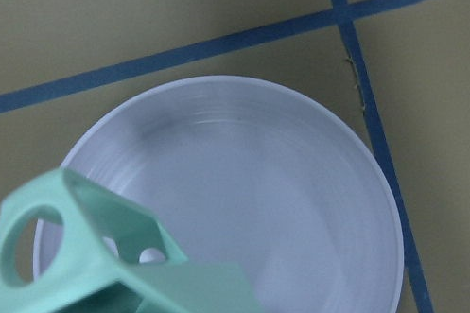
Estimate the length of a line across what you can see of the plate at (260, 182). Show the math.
True size ≈ 18.1 cm
Edge pixels: (141, 94), (397, 300)
Size in the image = √((397 - 141)² + (300 - 94)²) = 329 px
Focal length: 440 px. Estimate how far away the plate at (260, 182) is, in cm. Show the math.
Depth = focal length · true size / size in the image = 440 · 18.1 / 329 = 24.2 cm
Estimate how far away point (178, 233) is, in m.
0.257
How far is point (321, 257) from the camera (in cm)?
26.3
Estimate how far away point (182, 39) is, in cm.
25.9
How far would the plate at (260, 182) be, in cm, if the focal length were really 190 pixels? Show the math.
Depth = focal length · true size / size in the image = 190 · 18.1 / 329 = 10.5 cm
